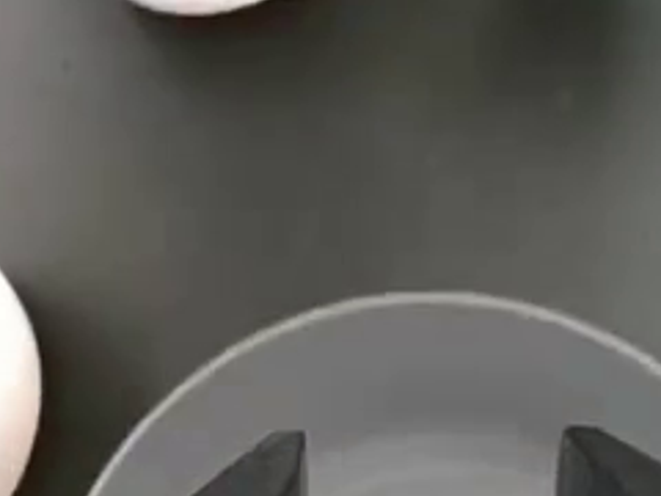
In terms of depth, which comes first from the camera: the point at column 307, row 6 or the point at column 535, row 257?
The point at column 535, row 257.
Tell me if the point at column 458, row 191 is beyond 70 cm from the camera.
No.
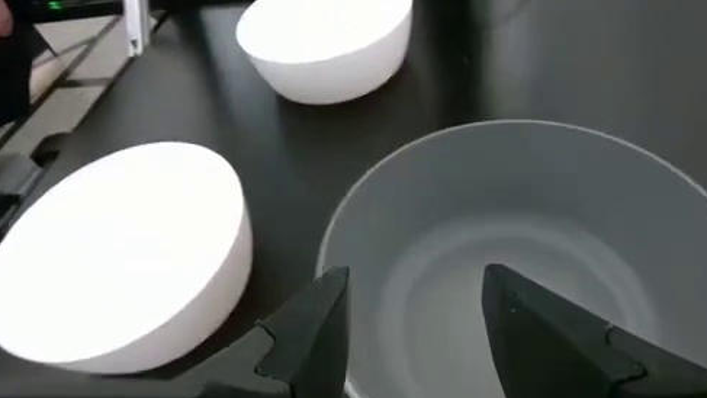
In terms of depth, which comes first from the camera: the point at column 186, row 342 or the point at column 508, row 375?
The point at column 508, row 375.
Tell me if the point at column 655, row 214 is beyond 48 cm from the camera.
No.
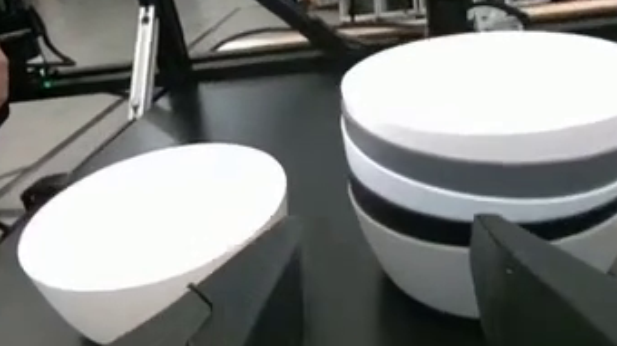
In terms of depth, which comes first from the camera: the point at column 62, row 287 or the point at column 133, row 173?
The point at column 62, row 287.
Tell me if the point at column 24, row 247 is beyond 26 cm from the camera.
Yes.
